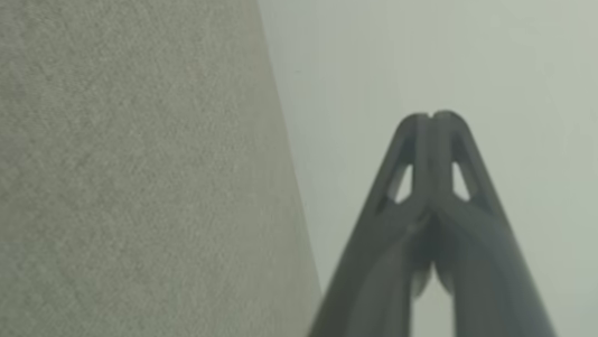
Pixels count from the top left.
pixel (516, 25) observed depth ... 61.8 cm
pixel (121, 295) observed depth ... 26.8 cm
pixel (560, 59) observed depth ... 63.5 cm
